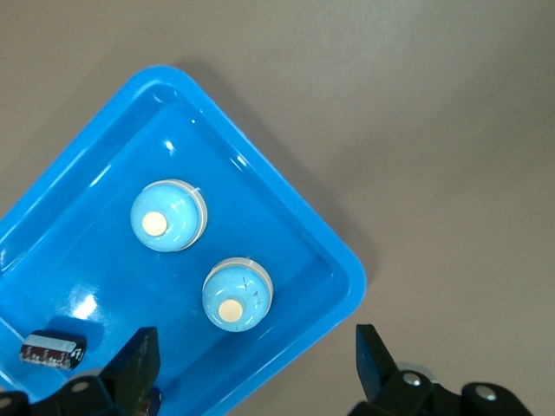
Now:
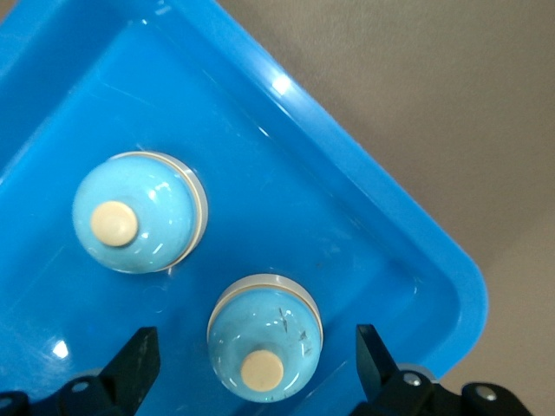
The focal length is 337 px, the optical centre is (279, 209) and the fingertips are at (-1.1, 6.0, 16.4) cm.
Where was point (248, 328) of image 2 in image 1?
[225, 287]
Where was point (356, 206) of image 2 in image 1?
[295, 222]
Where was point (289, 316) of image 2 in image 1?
[248, 282]
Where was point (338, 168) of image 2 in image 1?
[281, 200]
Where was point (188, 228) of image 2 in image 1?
[195, 226]
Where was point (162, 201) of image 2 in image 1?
[180, 211]
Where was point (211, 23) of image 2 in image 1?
[210, 114]
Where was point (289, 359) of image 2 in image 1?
[246, 306]
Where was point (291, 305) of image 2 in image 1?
[250, 276]
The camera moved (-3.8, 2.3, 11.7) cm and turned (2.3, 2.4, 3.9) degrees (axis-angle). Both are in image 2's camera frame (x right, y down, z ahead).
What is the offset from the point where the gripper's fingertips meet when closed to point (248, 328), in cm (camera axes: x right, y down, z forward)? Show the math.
Same point in image 1: (225, 287)
Lens distortion: small
Without the rotation = (225, 287) rotated by (-2.3, -2.4, -3.9) degrees = (216, 306)
Parallax in x = 216 − 248 = -32 px
Pixels from centre = 216 − 279 = -63 px
Depth = (focal length × move right − pixels from centre × move ahead) / parallax = (337 × (-3.8) − (-63) × 11.7) / (-32) = (-1280.6 − (-737.1)) / (-32) = -543.5 / (-32) = 17.0 cm
Right of the camera = (x − centre x) × depth / focal length = (248 − 279) × 17.0 / 337 = -1.6 cm
Down from the camera = (y − centre y) × depth / focal length = (328 − 209) × 17.0 / 337 = 6.0 cm
From the fingertips = (right, down, depth) − fingertips = (-1.6, 6.0, 17.0) − (-1.1, 6.0, 16.4) = (-0.5, 0.0, 0.6) cm
Between the fingers? maybe
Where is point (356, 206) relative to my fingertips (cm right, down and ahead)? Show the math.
Same point in image 1: (295, 222)
Lens distortion: small
Without the rotation = (295, 222) rotated by (-2.3, -2.4, -3.9) degrees = (282, 235)
Parallax in x = 282 − 356 = -74 px
Pixels from centre = 282 − 279 = 3 px
Depth = (focal length × move right − pixels from centre × move ahead) / parallax = (337 × (-3.8) − 3 × 11.7) / (-74) = (-1280.6 − 35.1) / (-74) = -1315.7 / (-74) = 17.8 cm
Right of the camera = (x − centre x) × depth / focal length = (356 − 279) × 17.8 / 337 = 4.1 cm
Down from the camera = (y − centre y) × depth / focal length = (206 − 209) × 17.8 / 337 = -0.2 cm
From the fingertips = (right, down, depth) − fingertips = (4.1, -0.2, 17.8) − (-1.1, 6.0, 16.4) = (5.2, -6.2, 1.4) cm
Between the fingers? no
